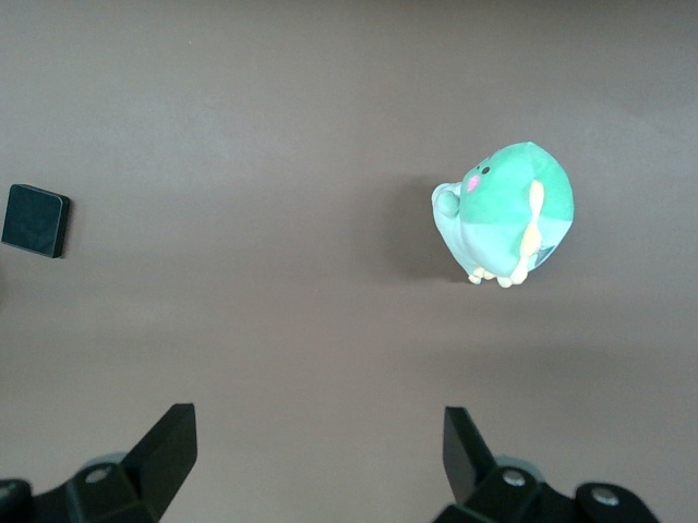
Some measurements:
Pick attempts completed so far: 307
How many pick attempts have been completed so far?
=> So far, 307 pick attempts have been completed.
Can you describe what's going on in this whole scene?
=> A plain grey surface holds a round teal and pale blue plush toy on the right and a dark, flat rectangular object at the left edge. Two black gripper fingers reach in from the bottom, and neither is touching anything.
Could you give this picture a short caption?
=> A robot gripper faces a teal plush toy and a small dark block on a plain grey surface.
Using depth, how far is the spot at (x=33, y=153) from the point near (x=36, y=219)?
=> 89 millimetres
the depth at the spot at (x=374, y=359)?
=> 582 millimetres
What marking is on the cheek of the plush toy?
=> There is a pink spot on its cheek.
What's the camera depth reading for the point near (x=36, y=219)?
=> 562 millimetres
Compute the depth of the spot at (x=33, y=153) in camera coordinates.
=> 560 millimetres
